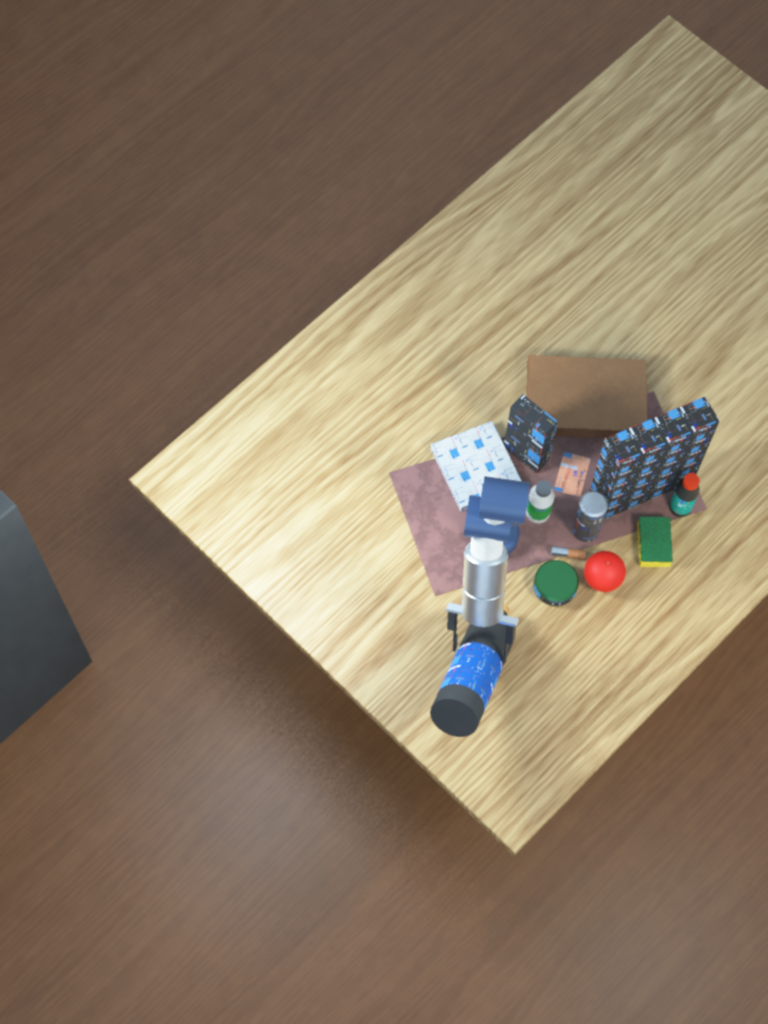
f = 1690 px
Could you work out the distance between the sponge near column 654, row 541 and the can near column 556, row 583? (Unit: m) about 0.21 m
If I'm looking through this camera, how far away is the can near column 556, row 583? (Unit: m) about 3.22 m
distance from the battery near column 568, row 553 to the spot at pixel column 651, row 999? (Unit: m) about 1.05 m
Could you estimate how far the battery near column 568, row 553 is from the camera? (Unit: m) about 3.26 m
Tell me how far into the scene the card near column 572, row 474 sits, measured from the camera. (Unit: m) about 3.34 m
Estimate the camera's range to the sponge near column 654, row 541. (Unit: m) about 3.25 m
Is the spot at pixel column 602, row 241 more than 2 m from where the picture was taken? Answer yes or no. yes
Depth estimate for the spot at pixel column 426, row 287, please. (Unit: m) about 3.51 m
